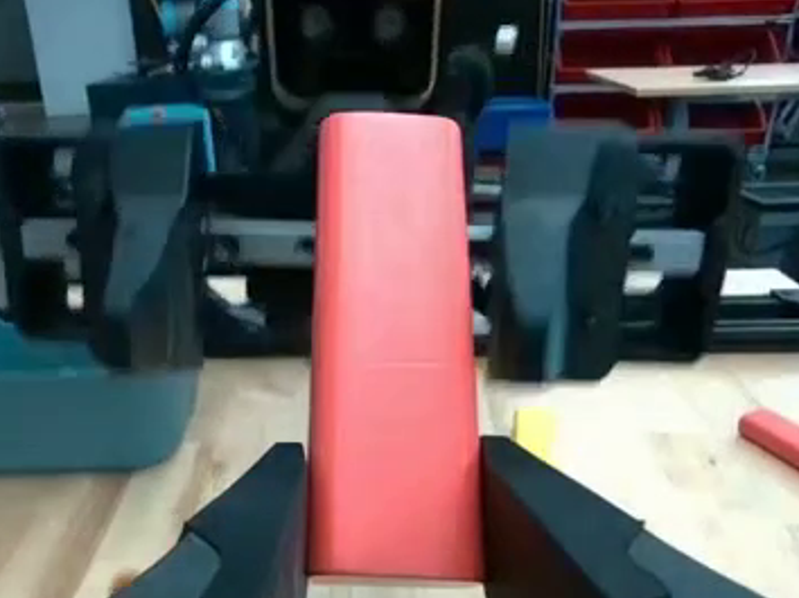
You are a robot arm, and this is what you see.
From the camera's view, the space between the red block at (393,373) and the small yellow wooden block at (533,418) lies on which side of the small yellow wooden block at (533,418), left or right? Left
When the small yellow wooden block at (533,418) is dragged toward the photo's centre, which side of it leads, left or right? Left
To make the small yellow wooden block at (533,418) as far from the camera as the red block at (393,373), which way would the small yellow wooden block at (533,418) need to move, away from the camera or toward the camera? Toward the camera
